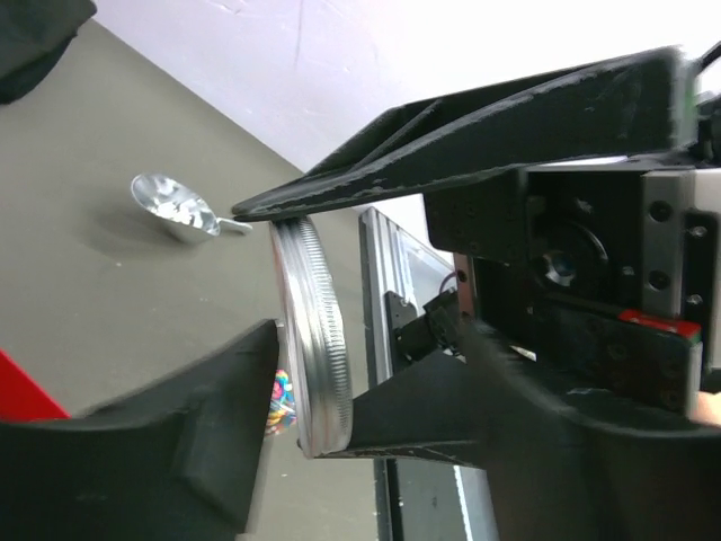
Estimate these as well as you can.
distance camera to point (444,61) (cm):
68.1
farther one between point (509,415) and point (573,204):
point (573,204)
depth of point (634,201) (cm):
12.0
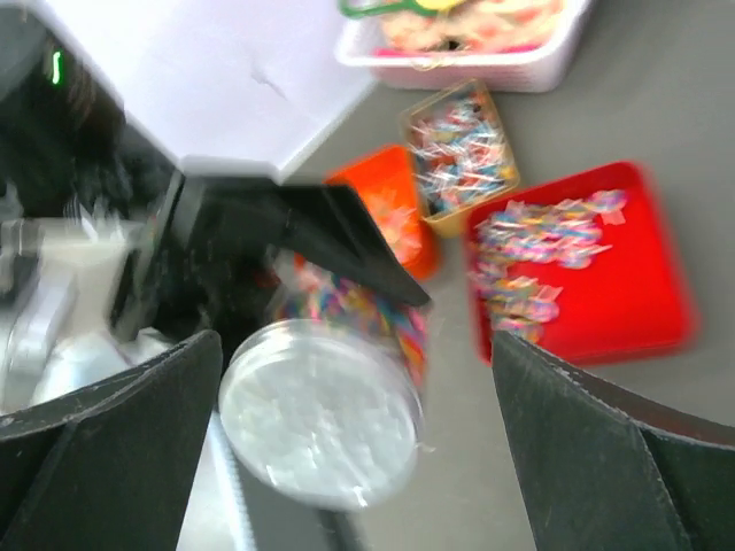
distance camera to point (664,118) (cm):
49.1
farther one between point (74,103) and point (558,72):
point (558,72)
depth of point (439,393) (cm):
51.7
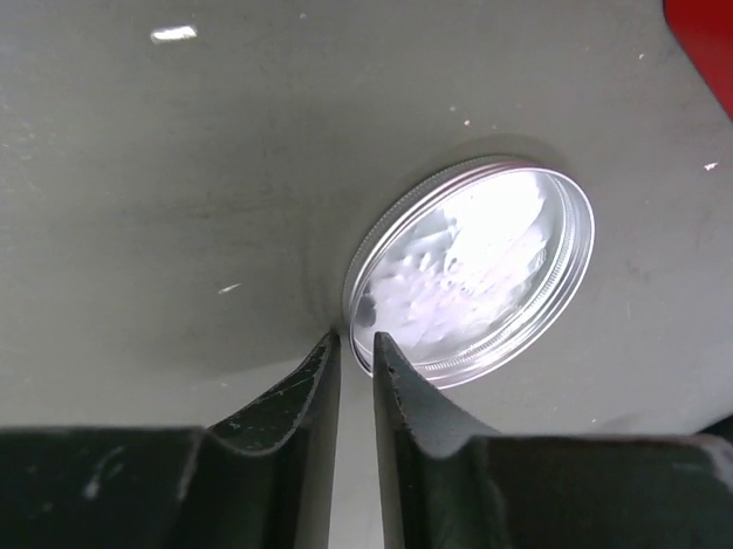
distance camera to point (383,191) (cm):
12.4
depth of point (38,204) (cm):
9.4
